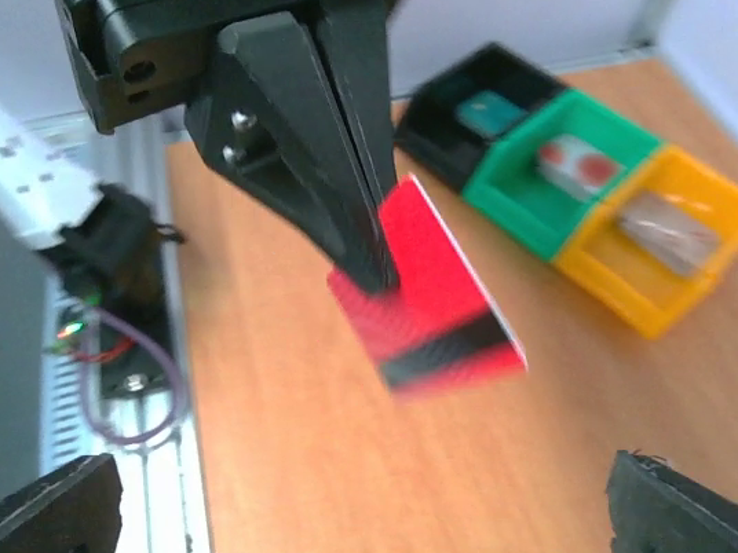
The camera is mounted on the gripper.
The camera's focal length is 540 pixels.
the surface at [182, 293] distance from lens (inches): 22
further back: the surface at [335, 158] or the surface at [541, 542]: surface at [541, 542]
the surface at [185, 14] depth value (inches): 5
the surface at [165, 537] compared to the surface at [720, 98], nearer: surface at [165, 537]
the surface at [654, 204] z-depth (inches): 24
